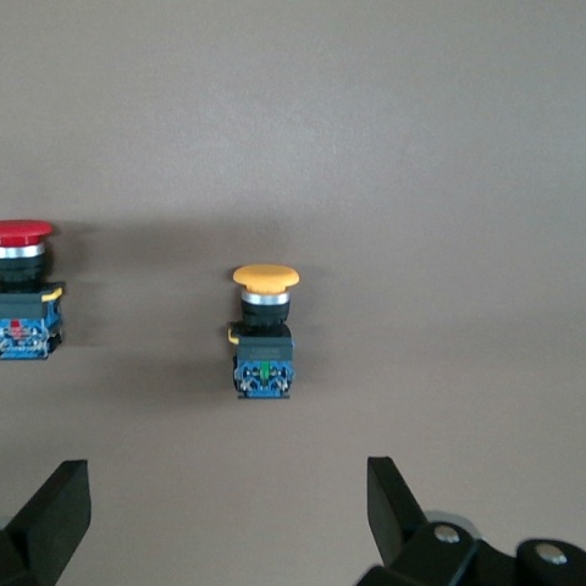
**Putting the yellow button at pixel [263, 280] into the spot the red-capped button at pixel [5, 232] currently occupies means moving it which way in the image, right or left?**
left

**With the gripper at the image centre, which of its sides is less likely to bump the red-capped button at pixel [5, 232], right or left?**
right

